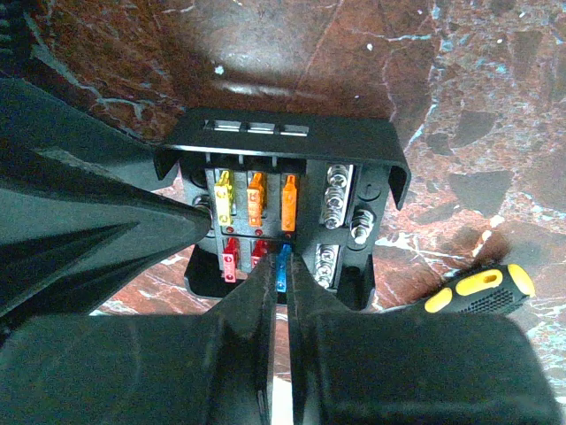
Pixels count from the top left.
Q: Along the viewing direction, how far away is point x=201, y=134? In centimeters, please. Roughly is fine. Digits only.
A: 12
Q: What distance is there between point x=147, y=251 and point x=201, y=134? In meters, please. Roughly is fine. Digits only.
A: 0.05
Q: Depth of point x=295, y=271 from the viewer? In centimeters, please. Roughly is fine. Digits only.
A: 11
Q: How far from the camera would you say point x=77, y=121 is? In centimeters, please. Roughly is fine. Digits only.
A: 12
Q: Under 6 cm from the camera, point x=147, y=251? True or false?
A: false
